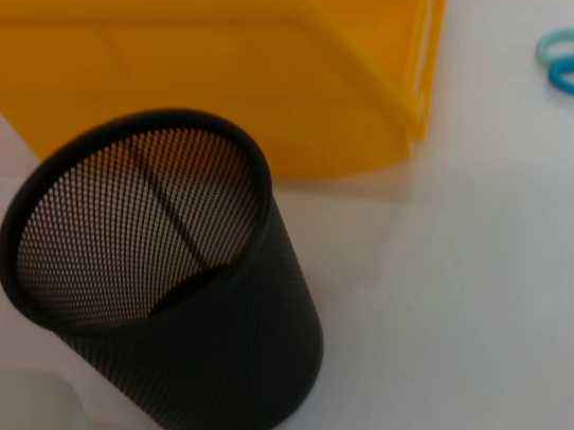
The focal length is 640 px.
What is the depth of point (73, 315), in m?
0.214
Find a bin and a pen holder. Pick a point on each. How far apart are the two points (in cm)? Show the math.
Bin: pixel (307, 49), depth ≈ 23.2 cm
Pen holder: pixel (146, 250), depth ≈ 25.0 cm
Offset in the image plane ≈ 9.7 cm
Depth offset = 25.0 − 23.2 = 1.8 cm
Distance = √(offset in the image plane² + depth offset²) = √(9.7² + 1.8²) = 9.9 cm
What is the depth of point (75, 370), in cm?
27.6
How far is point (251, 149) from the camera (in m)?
0.197
